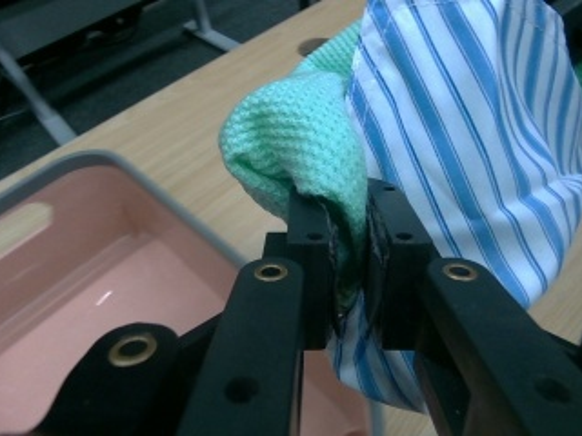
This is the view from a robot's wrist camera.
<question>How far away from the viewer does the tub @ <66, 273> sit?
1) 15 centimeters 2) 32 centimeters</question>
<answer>2</answer>
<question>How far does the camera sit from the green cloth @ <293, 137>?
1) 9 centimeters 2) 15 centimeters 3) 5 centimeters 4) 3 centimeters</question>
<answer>1</answer>
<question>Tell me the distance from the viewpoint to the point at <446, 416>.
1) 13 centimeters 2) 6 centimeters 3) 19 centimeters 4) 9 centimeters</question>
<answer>2</answer>
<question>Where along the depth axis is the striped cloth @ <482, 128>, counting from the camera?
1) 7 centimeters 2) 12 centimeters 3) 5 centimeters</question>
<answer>2</answer>
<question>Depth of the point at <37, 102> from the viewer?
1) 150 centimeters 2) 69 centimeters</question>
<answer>1</answer>
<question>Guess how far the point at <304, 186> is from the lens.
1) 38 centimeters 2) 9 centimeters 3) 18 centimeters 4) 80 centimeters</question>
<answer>2</answer>
